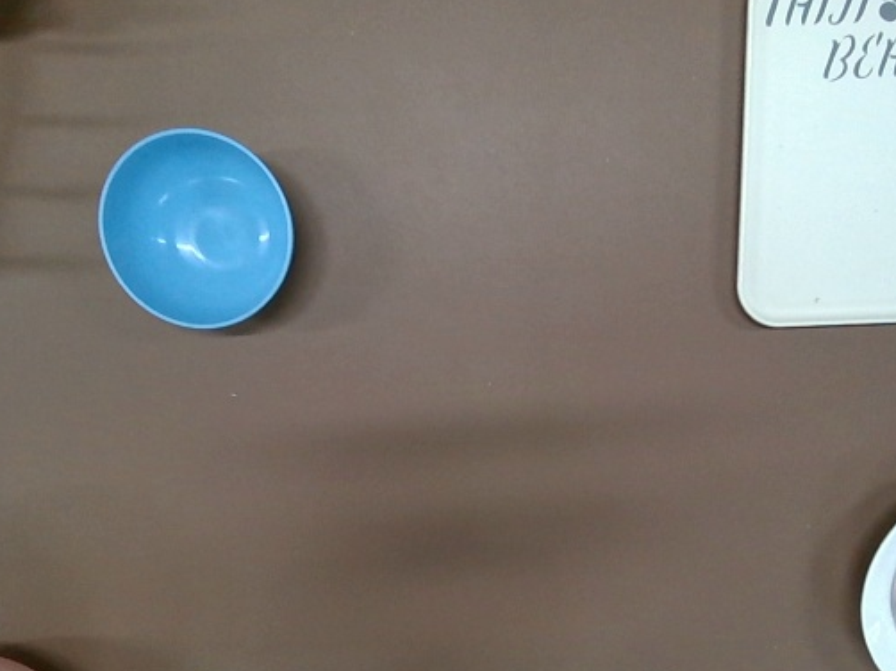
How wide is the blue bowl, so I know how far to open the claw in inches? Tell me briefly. Around 5.2 inches, I'd say.
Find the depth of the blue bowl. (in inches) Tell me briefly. Depth: 20.3 inches.
